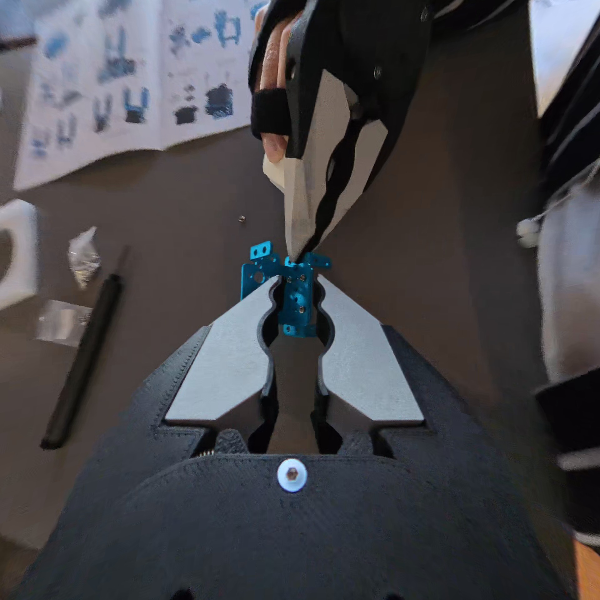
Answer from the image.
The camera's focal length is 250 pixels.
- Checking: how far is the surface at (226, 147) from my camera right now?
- About 26.1 centimetres from the camera.
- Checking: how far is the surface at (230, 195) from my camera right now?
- About 24.8 centimetres from the camera.
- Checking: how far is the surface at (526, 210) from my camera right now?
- About 19.1 centimetres from the camera.
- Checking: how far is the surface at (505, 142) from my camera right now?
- About 20.5 centimetres from the camera.
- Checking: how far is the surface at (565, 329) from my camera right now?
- About 13.9 centimetres from the camera.
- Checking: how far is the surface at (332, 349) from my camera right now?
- About 8.5 centimetres from the camera.
